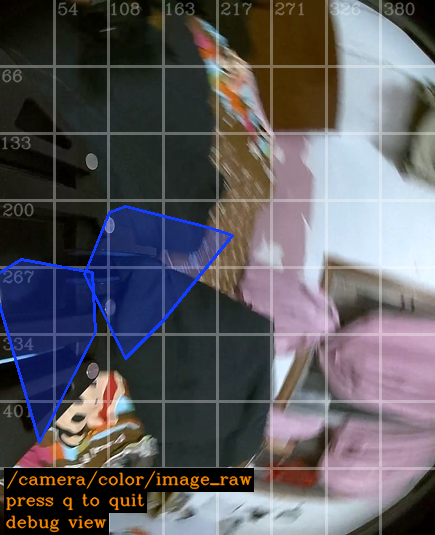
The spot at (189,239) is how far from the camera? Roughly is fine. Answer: 43 centimetres
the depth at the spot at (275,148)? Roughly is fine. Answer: 116 centimetres
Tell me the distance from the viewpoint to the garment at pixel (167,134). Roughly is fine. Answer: 34 centimetres
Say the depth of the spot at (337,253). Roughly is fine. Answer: 94 centimetres
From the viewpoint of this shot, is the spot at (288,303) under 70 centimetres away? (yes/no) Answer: no
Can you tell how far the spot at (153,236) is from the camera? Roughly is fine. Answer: 40 centimetres
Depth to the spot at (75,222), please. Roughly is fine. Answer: 6 centimetres
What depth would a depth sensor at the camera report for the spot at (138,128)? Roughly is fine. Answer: 29 centimetres
